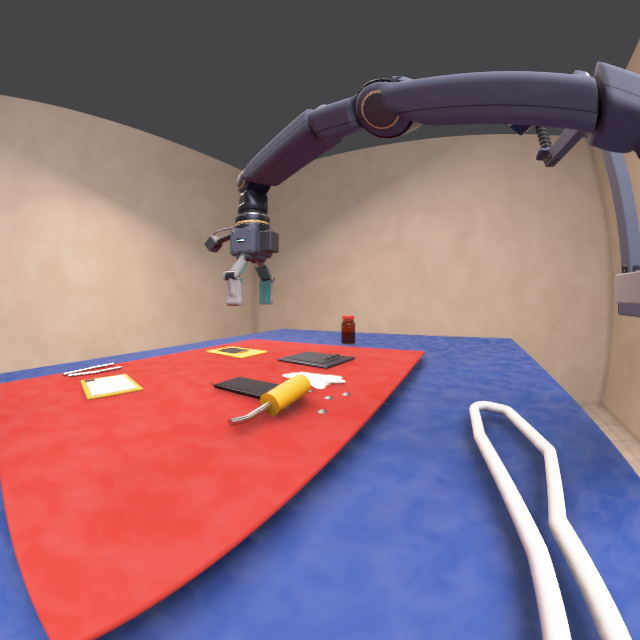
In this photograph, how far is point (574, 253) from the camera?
1.84m

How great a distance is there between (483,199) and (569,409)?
2481mm

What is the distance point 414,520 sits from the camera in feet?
0.68

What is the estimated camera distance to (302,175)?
10.210ft

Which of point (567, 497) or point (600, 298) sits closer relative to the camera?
point (567, 497)

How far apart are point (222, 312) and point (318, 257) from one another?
1222 millimetres

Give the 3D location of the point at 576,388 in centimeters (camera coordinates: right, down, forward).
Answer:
(237.4, 63.4, 188.6)

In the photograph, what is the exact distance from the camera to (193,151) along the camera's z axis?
99.35 inches

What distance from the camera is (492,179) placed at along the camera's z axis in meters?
2.15

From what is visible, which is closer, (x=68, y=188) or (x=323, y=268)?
(x=68, y=188)

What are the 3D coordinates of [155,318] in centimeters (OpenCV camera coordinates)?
(-149.6, -1.4, 234.7)

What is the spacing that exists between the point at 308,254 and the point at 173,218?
1493mm

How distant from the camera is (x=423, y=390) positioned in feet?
1.90

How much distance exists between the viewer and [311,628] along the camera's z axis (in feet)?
0.34

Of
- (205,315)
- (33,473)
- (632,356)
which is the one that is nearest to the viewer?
(33,473)

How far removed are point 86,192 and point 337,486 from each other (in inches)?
102.51

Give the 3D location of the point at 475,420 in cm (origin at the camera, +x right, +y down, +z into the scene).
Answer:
(21.8, 14.1, 34.9)

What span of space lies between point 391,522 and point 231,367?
0.58 meters

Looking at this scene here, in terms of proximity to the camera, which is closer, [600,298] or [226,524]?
[226,524]

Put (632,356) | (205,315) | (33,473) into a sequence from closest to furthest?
(33,473) < (632,356) < (205,315)

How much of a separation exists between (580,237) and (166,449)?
307.8cm

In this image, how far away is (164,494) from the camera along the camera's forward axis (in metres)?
0.20

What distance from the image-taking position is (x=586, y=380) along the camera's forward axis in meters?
1.83
